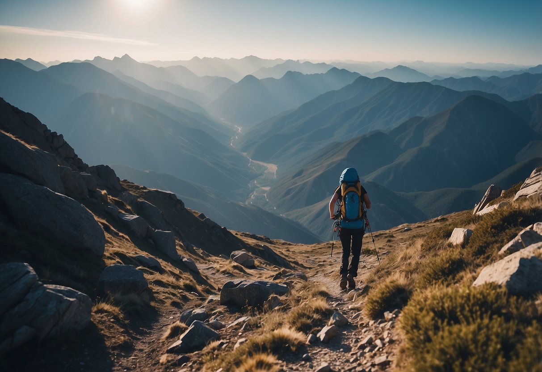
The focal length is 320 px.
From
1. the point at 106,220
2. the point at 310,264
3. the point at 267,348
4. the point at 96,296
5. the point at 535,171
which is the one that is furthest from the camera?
the point at 310,264

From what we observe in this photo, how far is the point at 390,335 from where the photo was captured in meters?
6.84

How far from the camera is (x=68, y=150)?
33.8 meters

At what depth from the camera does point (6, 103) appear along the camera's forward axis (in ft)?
87.3

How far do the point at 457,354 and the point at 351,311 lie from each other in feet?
17.0

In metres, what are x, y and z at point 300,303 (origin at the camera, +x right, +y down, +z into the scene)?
(1.02, 4.12, 11.21)

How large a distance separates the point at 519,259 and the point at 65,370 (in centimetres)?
1036

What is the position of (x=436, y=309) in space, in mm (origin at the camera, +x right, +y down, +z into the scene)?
(3073, 2297, 5961)

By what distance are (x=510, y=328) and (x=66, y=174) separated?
90.1ft

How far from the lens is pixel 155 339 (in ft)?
34.4

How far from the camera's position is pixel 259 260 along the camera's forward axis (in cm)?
4128

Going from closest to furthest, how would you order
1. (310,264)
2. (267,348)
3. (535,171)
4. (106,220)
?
1. (267,348)
2. (535,171)
3. (106,220)
4. (310,264)

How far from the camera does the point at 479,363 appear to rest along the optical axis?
453 cm

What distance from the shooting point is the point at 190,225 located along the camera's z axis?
4969 cm

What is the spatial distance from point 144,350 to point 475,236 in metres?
10.4

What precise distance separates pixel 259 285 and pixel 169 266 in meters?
11.1

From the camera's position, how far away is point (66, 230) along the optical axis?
13898 millimetres

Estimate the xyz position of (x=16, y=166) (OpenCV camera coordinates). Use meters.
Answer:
(-11.70, -0.89, 14.73)

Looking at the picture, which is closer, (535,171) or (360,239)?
(360,239)

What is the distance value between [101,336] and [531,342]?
33.4 ft

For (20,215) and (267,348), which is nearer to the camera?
(267,348)

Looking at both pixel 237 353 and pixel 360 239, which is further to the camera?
pixel 360 239

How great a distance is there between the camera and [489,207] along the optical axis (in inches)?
580
